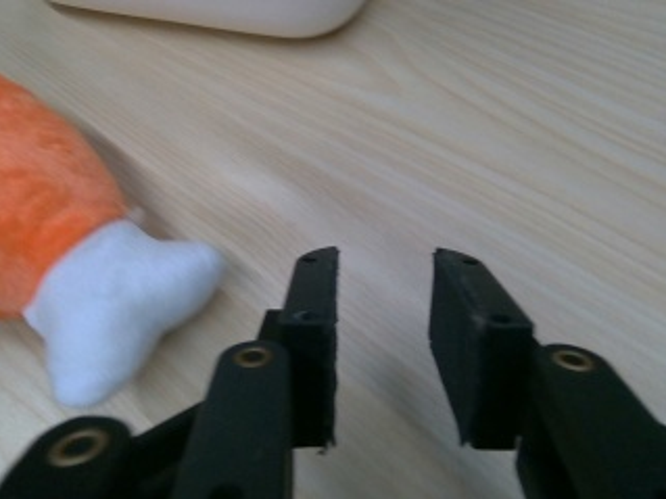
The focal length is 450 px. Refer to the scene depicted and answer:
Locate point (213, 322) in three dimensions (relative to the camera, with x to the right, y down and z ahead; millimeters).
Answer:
(-36, 22, 139)

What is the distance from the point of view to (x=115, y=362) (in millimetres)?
109

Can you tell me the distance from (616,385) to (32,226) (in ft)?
0.429

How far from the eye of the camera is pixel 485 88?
0.184 metres

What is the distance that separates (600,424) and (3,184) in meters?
0.140

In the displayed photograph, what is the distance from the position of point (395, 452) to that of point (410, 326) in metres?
0.036

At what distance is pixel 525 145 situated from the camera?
16.9 cm

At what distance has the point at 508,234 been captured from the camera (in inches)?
5.95

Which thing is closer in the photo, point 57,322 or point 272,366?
point 272,366

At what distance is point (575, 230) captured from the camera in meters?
0.151

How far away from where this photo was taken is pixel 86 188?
128 mm

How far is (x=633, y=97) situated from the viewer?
18.0 cm

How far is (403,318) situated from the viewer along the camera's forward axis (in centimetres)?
13.8

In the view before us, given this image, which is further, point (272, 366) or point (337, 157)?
point (337, 157)

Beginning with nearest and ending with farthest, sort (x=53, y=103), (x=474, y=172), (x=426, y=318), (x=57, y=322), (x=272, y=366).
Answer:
(x=272, y=366) < (x=57, y=322) < (x=426, y=318) < (x=474, y=172) < (x=53, y=103)

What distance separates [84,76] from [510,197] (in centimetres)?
18.1

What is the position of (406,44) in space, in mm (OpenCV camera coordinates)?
(32, -90, 198)

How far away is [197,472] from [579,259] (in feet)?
0.449

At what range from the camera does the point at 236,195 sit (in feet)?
0.531

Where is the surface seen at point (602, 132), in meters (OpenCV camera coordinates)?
(0.103, -0.045, 0.171)

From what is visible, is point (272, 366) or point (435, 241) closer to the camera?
point (272, 366)

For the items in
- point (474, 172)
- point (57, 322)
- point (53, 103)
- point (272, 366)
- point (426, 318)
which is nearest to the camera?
point (272, 366)

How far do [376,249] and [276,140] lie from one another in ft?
0.196
